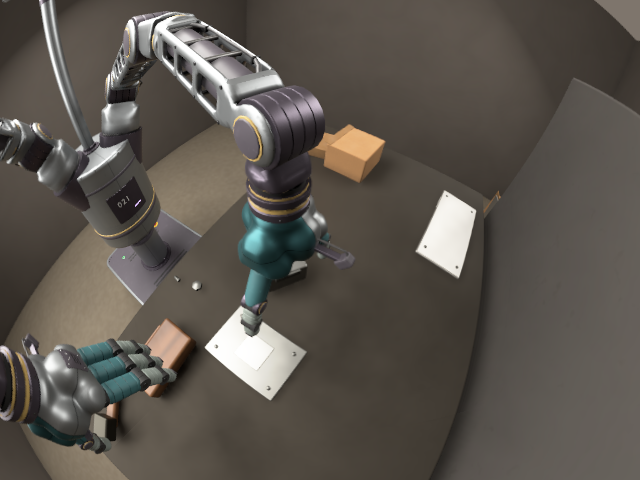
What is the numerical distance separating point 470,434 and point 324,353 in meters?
0.550

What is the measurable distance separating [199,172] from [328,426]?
2234 mm

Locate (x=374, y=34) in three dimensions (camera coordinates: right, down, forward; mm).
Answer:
(515, -1943, 1693)

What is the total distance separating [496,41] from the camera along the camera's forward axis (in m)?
1.189

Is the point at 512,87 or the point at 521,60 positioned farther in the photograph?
the point at 512,87

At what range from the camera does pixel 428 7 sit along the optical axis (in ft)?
4.164

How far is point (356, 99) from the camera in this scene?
7.592ft

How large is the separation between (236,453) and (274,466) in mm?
95

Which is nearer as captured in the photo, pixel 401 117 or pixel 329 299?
pixel 329 299

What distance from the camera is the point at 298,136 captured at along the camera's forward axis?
21.4 cm

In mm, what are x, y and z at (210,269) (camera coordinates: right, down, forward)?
(-331, 89, 683)

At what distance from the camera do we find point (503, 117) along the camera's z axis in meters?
1.650

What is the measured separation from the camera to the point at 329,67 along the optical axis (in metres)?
2.154

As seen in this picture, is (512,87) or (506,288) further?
(512,87)

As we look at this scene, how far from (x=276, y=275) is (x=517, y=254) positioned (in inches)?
36.52

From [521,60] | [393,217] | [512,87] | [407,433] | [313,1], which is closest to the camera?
[407,433]

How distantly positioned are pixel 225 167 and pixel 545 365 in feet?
8.147

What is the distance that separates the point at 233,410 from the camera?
46.3 cm

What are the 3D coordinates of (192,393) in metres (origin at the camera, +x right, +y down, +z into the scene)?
(-0.319, 0.384, 0.469)

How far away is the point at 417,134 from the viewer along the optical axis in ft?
7.482

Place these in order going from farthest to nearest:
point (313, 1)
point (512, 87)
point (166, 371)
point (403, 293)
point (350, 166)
point (313, 1)
point (512, 87)
point (350, 166)
point (403, 293)
point (166, 371)

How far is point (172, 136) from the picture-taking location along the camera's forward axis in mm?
2124

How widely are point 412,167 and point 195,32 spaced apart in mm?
1093
